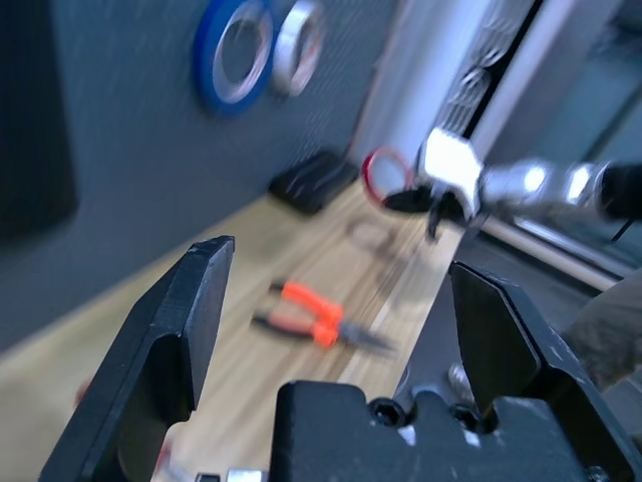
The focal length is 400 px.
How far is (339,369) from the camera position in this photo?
41.3cm

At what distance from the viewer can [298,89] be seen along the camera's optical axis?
50.1 cm

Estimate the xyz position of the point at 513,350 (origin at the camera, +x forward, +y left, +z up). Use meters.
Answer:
(0.089, -0.044, -0.024)

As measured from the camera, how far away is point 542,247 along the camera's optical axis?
6.751ft

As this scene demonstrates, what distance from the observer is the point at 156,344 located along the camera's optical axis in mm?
76

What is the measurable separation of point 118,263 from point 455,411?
36.3cm

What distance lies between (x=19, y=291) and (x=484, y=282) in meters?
0.32

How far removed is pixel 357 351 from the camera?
1.426 ft

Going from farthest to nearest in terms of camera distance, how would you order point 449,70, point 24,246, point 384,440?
1. point 449,70
2. point 24,246
3. point 384,440

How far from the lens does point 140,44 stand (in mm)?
292

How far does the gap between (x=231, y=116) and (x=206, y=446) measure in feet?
1.05

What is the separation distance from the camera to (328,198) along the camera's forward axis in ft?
2.06

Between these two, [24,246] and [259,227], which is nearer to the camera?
[24,246]

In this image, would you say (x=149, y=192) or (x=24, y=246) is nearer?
(x=24, y=246)

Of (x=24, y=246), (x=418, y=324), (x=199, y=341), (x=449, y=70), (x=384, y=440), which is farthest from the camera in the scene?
(x=449, y=70)

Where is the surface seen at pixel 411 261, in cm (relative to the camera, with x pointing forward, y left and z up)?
(58.6, -13.9, -2.5)

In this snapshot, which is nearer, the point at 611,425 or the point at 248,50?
the point at 611,425

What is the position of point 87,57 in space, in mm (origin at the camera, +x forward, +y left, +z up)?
(261, 154, 125)

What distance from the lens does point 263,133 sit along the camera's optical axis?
49.1cm

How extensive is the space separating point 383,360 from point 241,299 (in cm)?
17.8

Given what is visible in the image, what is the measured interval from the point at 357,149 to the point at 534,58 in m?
0.71

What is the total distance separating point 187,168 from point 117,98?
10.7 cm

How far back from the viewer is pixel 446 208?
515 millimetres
